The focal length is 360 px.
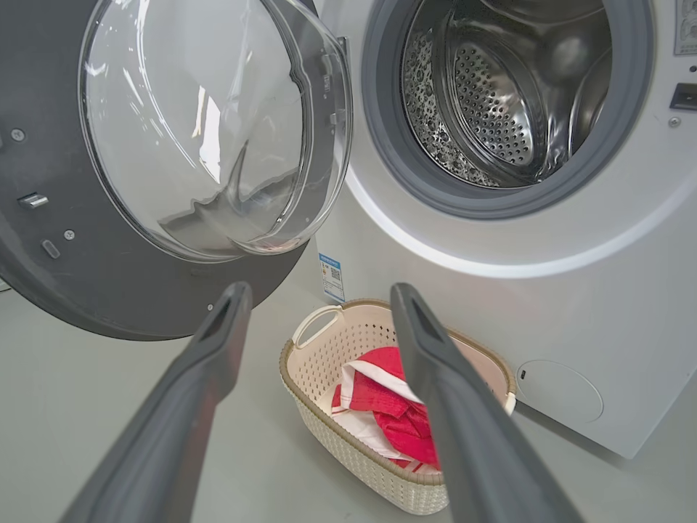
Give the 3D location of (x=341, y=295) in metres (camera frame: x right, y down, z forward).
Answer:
(-0.017, 0.070, 0.753)

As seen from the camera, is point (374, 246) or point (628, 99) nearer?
point (628, 99)

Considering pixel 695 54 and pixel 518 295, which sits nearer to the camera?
pixel 695 54

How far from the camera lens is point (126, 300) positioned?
0.896 ft

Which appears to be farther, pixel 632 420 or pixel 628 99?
pixel 632 420

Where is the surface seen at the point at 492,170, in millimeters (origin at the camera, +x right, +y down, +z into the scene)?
(297, -192, 794)

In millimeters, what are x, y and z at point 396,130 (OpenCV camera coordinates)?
(67, -188, 527)

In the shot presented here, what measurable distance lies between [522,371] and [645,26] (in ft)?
1.346

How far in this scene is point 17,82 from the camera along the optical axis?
0.593 feet

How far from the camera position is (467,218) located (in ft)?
1.629

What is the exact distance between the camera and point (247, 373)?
65.3 centimetres

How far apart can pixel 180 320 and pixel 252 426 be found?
0.311 m

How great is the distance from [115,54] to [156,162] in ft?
0.239

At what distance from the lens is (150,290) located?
0.290m

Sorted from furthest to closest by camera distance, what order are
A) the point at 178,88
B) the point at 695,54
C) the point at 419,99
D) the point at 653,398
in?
the point at 419,99 > the point at 653,398 > the point at 695,54 > the point at 178,88

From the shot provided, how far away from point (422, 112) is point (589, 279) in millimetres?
453

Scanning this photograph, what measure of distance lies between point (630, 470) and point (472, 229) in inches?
14.84

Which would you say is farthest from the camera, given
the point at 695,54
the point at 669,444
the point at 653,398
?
the point at 669,444

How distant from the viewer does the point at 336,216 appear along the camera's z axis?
0.644 meters

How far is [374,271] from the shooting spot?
2.115 feet

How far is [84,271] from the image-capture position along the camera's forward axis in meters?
0.236

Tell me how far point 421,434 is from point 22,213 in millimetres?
475

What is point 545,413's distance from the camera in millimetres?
541
